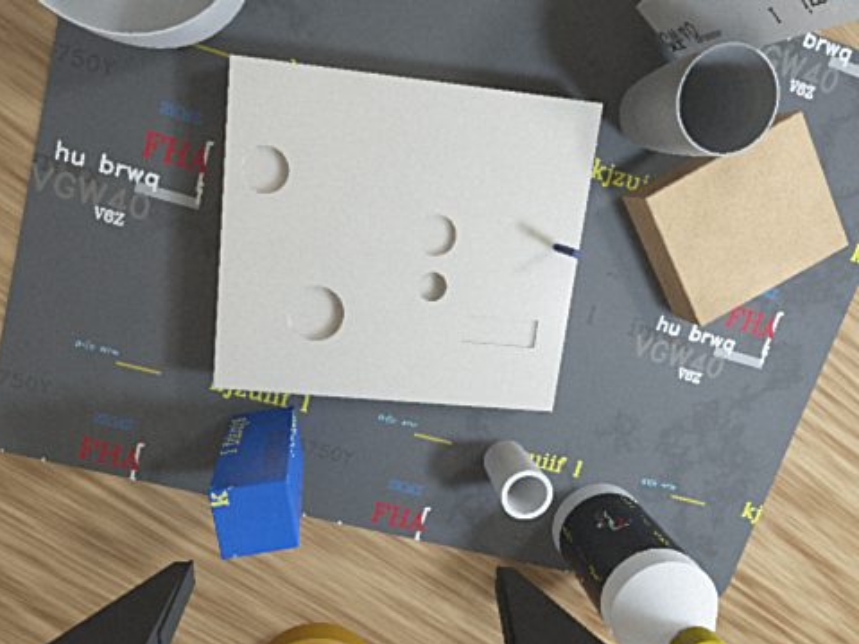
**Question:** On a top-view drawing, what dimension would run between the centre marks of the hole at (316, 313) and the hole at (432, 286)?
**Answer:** 7.3 centimeters

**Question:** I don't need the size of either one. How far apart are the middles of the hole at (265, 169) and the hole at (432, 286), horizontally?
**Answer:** 12.1 centimeters

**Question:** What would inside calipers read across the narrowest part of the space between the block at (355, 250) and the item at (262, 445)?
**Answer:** 1.9 centimeters

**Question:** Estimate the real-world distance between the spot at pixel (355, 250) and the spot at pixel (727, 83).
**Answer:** 23.8 centimeters

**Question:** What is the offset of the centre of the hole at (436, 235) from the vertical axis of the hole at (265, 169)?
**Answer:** 10.7 centimeters

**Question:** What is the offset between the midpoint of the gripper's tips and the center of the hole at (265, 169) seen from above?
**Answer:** 8.6 centimeters

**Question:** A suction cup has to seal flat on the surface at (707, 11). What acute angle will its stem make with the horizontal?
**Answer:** 0 degrees

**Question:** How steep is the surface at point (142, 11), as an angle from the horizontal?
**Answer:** 0 degrees

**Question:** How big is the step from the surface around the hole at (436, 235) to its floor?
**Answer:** 0.6 centimeters

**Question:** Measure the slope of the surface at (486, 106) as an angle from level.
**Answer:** 0 degrees

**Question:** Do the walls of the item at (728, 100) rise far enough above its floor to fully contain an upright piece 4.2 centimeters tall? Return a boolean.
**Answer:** true

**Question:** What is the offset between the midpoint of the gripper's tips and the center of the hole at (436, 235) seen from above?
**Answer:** 7.8 centimeters

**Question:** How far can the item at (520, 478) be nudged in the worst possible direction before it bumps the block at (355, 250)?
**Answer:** 3.4 centimeters

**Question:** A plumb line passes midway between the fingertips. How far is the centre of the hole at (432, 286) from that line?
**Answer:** 6.6 centimeters

